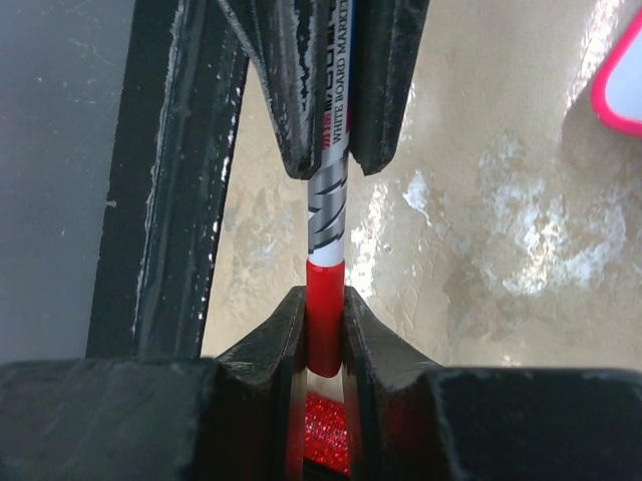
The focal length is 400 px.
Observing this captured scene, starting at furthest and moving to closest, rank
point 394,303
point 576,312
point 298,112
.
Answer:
point 394,303, point 576,312, point 298,112

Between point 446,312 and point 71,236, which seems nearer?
point 446,312

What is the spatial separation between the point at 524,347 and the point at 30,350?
43.1cm

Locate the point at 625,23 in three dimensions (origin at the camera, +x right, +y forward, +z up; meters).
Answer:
(0.157, 0.206, 0.118)

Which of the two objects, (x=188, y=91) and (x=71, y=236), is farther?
(x=71, y=236)

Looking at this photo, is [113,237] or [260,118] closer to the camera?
[260,118]

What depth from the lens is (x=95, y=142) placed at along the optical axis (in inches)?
13.15

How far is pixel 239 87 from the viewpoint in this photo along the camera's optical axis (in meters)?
0.288

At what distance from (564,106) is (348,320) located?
0.193 metres

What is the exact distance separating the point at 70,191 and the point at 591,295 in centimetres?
40.4

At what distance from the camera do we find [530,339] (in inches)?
8.98

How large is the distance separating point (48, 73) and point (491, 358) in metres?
0.430

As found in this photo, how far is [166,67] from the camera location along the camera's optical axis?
306mm

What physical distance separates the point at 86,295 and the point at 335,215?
332 mm

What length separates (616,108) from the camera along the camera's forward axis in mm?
176

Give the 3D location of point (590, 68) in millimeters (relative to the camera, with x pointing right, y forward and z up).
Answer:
(143, 213, 97)

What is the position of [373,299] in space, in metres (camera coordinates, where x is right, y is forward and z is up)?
(0.029, 0.261, -0.035)

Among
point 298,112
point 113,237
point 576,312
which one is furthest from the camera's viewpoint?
point 113,237

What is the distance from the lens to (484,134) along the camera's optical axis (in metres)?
0.233

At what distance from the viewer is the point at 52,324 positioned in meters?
0.364

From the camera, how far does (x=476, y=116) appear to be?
23.4cm

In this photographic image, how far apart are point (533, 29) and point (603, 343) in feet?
0.593

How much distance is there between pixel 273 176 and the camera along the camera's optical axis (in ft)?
0.931
